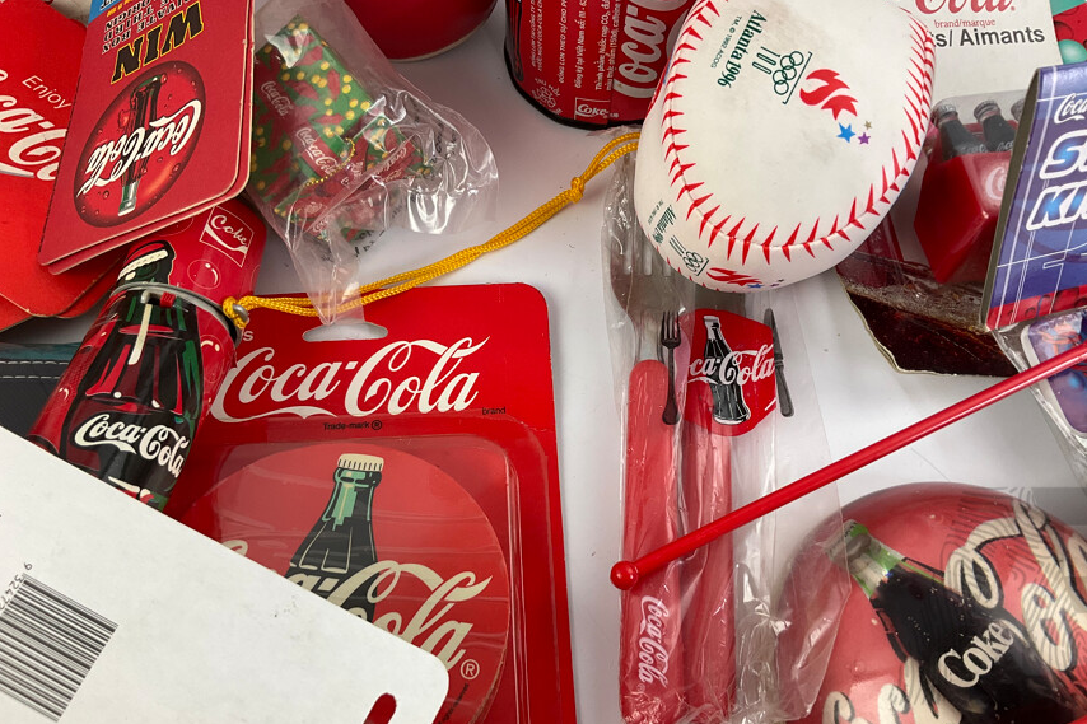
Report the point-to-point distance between the round coca-cola ornament disc at x=382, y=557 and the red plastic swizzle stick at x=876, y=449. I need it in inches. 5.7 inches
How far away from the viewer does the red plastic swizzle stick at x=876, y=449 sit? I need it in inches. 13.7 inches
Longest side of the round coca-cola ornament disc at x=382, y=557 — how long? I need it in inches. 3.6 inches
Tell me how far into the scene the red promotional card at x=32, y=158 sits, measured from the camera. I need it in inches. 14.9 inches
